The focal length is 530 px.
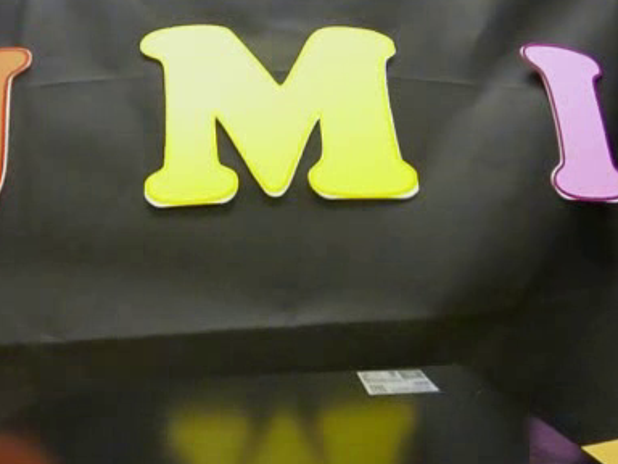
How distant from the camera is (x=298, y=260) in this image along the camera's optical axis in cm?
55.3

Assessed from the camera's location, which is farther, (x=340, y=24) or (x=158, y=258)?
(x=340, y=24)

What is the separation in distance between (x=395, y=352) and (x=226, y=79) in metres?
0.40

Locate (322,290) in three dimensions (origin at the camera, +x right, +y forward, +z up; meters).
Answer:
(0.015, 0.552, -0.071)

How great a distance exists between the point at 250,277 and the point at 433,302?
0.694 ft

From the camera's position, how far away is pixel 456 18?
645 millimetres

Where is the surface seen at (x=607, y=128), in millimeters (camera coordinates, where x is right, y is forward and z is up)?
(440, 662, 206)

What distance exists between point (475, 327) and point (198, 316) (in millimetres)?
324

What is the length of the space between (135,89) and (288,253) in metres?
0.28

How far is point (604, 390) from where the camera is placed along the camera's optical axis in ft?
2.05

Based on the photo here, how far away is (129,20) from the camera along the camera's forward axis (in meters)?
0.56

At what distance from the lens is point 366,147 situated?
1.934ft

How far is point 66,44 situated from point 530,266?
0.64m

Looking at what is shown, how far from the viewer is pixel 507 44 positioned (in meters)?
0.66

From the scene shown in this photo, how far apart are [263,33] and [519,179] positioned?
36.8 cm

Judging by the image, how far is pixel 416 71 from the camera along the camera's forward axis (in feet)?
2.04

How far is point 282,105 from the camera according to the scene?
1.900 ft

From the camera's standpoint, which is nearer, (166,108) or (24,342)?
(24,342)

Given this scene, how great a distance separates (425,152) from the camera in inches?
23.81

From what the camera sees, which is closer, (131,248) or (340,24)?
(131,248)

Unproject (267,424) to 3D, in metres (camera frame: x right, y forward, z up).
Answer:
(-0.019, 0.232, -0.106)
